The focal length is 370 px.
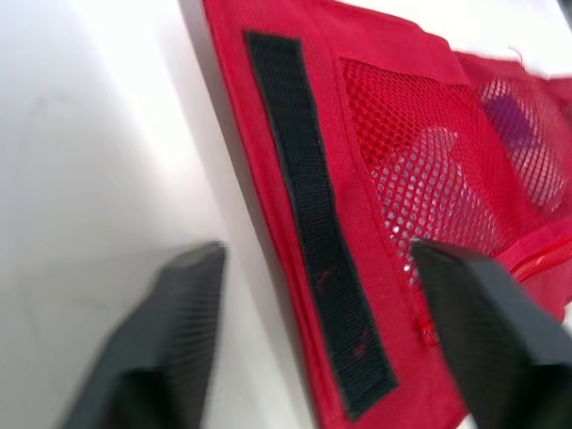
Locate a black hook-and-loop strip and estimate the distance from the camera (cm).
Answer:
[318, 235], 11.2 cm

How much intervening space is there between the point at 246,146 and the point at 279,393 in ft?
0.230

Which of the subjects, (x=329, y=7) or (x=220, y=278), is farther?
(x=329, y=7)

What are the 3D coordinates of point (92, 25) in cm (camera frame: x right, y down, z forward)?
(-5.0, -4.9, 9.5)

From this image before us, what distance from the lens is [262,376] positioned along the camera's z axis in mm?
99

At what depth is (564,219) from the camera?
208mm

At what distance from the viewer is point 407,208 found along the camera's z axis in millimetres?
138

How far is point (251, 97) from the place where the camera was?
11.0 centimetres

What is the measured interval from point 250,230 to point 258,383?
41mm

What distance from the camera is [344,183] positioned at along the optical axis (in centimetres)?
12.3

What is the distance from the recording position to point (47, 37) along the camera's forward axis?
8.9 centimetres

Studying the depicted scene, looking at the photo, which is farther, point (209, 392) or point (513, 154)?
point (513, 154)

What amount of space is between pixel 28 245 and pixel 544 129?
269mm

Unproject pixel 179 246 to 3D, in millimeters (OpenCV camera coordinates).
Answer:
(-28, 8, 96)

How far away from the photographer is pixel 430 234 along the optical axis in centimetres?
14.1

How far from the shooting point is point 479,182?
0.174 m

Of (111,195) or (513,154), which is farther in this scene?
(513,154)

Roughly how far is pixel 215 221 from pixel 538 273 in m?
0.174
